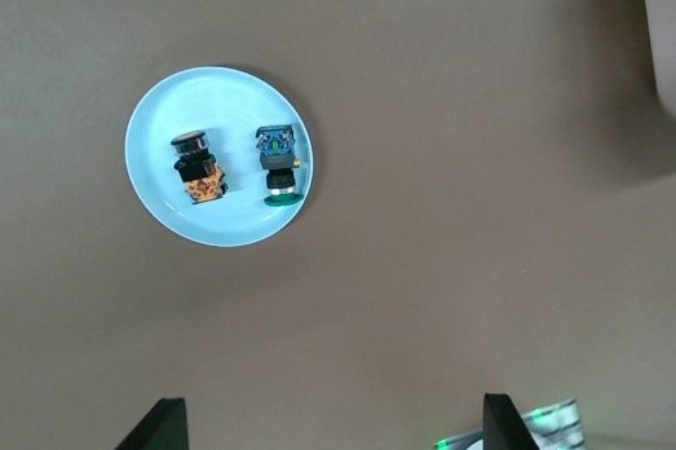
Seen from the wrist camera, the light blue plate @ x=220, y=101 is offset from the fingertips by 13.9 centimeters left.
In the wrist camera frame, the gripper points at the light blue plate by going up.
The along-axis distance from the fingertips to the light blue plate works out to 34.7 centimeters.
